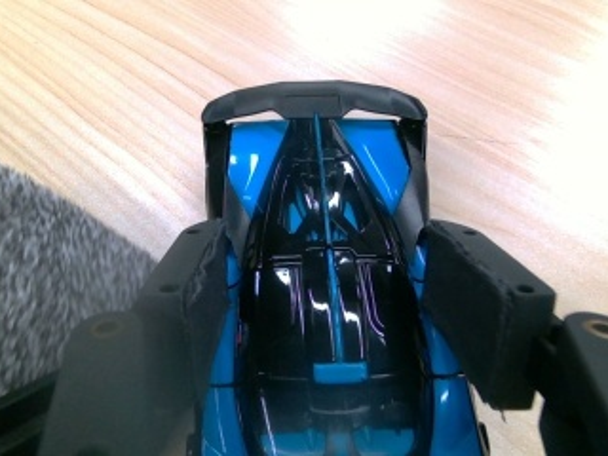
> distance from camera to pixel (445, 80)? I need it in m. Return JSON.
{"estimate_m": 0.183}
> Nearer to camera: pixel (154, 164), or pixel (443, 437)? Return JSON.
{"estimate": "pixel (443, 437)"}
> Roughly how much farther back than pixel (73, 413) is pixel (569, 215)? I need it in m. Return JSON.
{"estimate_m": 0.106}
> depth from camera for pixel (249, 37)
I need it in m. Return JSON.
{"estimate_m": 0.190}
> How far is pixel (479, 198) located from pixel (249, 37)? I need it in m. Return JSON.
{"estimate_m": 0.124}
> how far away is pixel (479, 198) from the camera in this shot
I need it in m. Return JSON.
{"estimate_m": 0.153}
